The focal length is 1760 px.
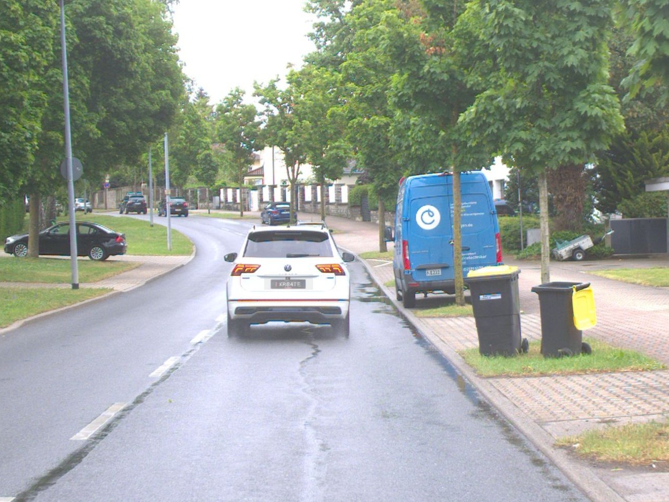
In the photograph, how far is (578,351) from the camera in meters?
19.9

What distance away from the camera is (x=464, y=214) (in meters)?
34.0

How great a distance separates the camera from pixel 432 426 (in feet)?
48.1

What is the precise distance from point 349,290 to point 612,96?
604cm

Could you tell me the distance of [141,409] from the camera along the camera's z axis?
15.9m

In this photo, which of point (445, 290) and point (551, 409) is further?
point (445, 290)

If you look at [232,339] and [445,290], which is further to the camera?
[445,290]

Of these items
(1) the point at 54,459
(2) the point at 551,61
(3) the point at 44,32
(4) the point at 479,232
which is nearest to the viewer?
(1) the point at 54,459

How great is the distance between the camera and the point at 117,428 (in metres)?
14.3

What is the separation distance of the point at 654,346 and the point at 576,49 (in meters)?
4.08

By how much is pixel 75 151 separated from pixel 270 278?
2719cm

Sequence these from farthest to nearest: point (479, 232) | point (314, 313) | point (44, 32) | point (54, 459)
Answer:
point (44, 32) > point (479, 232) > point (314, 313) > point (54, 459)

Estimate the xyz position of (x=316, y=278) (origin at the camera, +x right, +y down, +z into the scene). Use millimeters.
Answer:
(-253, 389, 24901)

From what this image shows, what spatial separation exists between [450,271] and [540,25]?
551 inches

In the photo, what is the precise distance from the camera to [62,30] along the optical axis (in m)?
42.4

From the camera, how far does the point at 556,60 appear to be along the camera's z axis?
808 inches

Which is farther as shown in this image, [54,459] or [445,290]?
[445,290]

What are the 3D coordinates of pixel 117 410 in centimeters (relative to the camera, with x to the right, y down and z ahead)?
(-193, 140, 1568)

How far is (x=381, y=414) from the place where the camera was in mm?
15540

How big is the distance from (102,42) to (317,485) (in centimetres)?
4018

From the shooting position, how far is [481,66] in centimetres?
3188

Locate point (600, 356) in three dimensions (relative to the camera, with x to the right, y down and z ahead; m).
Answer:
(3.00, 1.19, 19.91)

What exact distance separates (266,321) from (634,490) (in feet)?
48.1
